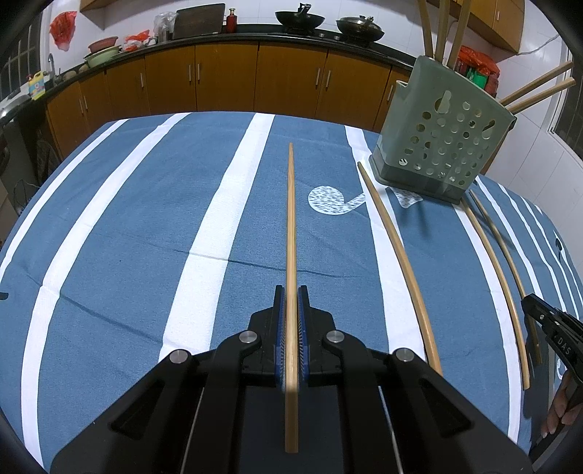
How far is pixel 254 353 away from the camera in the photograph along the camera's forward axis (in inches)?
2.77

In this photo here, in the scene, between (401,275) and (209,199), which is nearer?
(401,275)

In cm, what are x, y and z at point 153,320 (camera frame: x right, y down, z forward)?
(-8.0, 4.9, 10.7)

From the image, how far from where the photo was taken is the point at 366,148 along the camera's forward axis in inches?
10.56

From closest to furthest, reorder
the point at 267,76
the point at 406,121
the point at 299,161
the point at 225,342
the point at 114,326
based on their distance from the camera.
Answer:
the point at 225,342, the point at 114,326, the point at 406,121, the point at 299,161, the point at 267,76

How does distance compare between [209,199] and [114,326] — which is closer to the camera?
[114,326]

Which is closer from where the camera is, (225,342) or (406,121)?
(225,342)

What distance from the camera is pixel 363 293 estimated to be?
0.453 ft

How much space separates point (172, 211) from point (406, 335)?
192mm

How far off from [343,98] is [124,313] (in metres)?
1.39

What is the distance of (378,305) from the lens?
133 millimetres

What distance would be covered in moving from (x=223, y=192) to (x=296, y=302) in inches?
4.41

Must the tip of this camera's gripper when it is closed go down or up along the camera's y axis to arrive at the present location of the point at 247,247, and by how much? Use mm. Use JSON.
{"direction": "up", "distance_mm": 27}

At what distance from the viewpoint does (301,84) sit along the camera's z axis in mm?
1072

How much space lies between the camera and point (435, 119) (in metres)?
0.15

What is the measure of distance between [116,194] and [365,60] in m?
1.33

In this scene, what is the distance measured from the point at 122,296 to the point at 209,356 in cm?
8.9

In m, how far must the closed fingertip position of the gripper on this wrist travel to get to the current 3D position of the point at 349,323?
0.04

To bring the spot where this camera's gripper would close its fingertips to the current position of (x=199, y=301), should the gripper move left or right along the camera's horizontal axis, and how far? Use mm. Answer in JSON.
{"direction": "left", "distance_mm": 53}

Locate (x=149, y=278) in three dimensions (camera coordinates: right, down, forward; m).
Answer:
(-0.091, 0.027, 0.123)

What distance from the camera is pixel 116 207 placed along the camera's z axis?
154 mm

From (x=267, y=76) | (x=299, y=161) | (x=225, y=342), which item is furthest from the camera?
(x=267, y=76)

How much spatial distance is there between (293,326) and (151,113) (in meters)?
1.69

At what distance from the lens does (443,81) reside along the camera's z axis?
0.12 meters

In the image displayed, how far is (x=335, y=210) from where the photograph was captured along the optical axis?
18.4 centimetres

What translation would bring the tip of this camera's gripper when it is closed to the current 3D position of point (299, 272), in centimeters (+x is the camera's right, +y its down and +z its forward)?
(0.6, -1.2, 1.2)

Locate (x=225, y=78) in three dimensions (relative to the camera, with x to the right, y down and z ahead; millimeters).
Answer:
(-383, -920, 1033)
